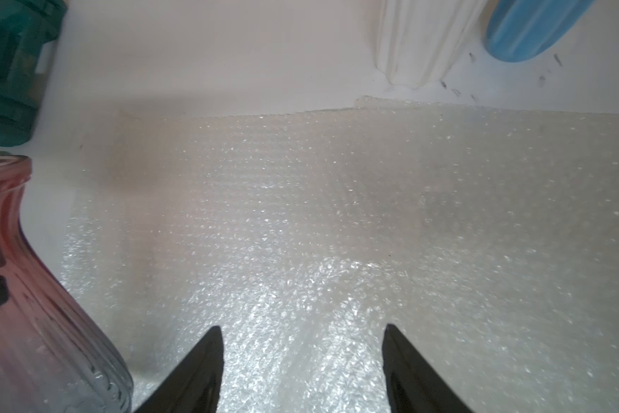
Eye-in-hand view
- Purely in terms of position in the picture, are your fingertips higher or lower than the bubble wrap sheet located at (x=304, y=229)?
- The fingertips are lower in the picture.
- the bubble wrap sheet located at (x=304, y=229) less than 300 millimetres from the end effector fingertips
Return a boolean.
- true
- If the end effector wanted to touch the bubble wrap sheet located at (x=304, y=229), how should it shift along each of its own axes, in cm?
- Move the gripper 1 centimetre to the right, 4 centimetres down and 15 centimetres forward.
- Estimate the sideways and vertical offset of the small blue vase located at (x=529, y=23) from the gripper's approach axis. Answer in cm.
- The in-plane displacement from the gripper axis to the small blue vase located at (x=529, y=23) amounts to 19 centimetres to the right and 13 centimetres up.
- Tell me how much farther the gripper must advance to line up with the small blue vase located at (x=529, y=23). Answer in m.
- Looks like 0.18 metres.
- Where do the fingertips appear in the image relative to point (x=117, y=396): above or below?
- In the image, the fingertips are above point (x=117, y=396).
